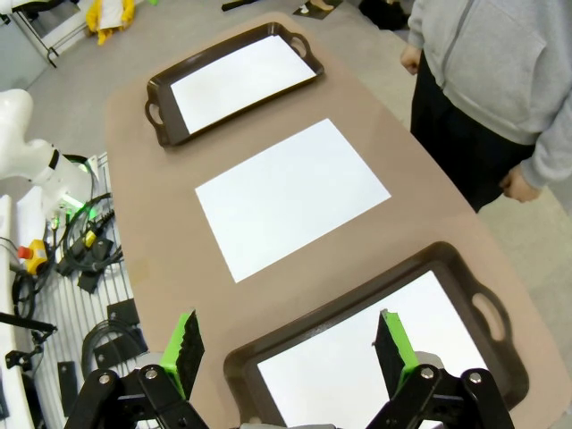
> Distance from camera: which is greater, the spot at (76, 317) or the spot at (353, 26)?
the spot at (353, 26)
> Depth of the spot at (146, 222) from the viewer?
54.3cm
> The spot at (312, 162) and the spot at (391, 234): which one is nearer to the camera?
the spot at (391, 234)
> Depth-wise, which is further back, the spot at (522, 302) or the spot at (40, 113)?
the spot at (40, 113)
